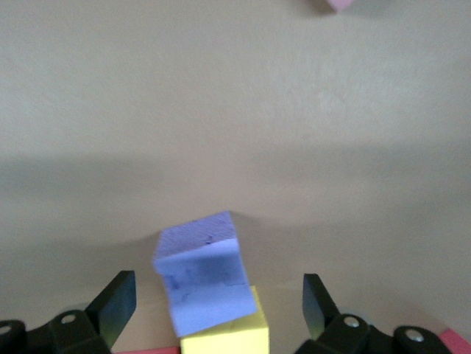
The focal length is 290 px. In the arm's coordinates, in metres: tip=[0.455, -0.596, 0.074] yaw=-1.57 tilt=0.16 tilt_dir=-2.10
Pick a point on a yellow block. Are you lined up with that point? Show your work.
Yellow block: at (229, 340)
Spot straight below the gripper: (218, 278)
Gap right in the picture ~ 0.007 m
Gap up in the picture ~ -0.049 m
Picture right, in the arm's axes = (cos(yaw), sin(yaw)) = (cos(-1.57), sin(-1.57)) = (0.001, -1.000)
Picture up, in the arm's axes = (-sin(yaw), cos(yaw)) = (1.000, 0.001)
Move = gap right * picture right + gap up * picture up = 0.007 * (0.001, -1.000) + (-0.049) * (1.000, 0.001) = (-0.049, -0.007) m
Goal = tip + move = (0.455, -0.596) + (-0.049, -0.007) = (0.406, -0.603) m
Length of the move = sqrt((-0.049)**2 + (-0.007)**2) = 0.049 m
Lined up (within 0.02 m)? 0.049 >= 0.02, so no
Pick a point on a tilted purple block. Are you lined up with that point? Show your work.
Tilted purple block: at (200, 274)
Spot straight below the gripper: (218, 278)
Gap right in the picture ~ -0.011 m
Gap up in the picture ~ 0.003 m
Picture right, in the arm's axes = (cos(yaw), sin(yaw)) = (cos(-1.57), sin(-1.57)) = (0.001, -1.000)
Picture up, in the arm's axes = (-sin(yaw), cos(yaw)) = (1.000, 0.001)
Move = gap right * picture right + gap up * picture up = -0.011 * (0.001, -1.000) + 0.003 * (1.000, 0.001) = (0.003, 0.011) m
Goal = tip + move = (0.455, -0.596) + (0.003, 0.011) = (0.458, -0.585) m
Length of the move = sqrt(0.003**2 + 0.011**2) = 0.011 m
Lined up (within 0.02 m)? 0.011 < 0.02, so yes
